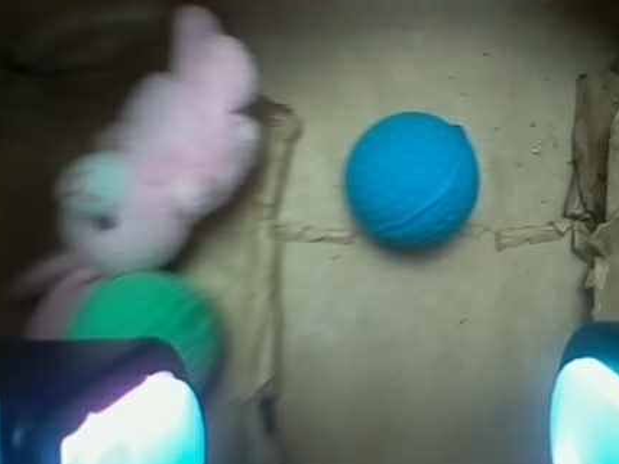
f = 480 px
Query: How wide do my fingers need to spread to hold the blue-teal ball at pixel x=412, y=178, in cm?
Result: 3.8cm
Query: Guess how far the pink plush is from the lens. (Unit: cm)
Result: 13.2cm
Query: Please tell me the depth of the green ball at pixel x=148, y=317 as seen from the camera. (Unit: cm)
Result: 12.3cm
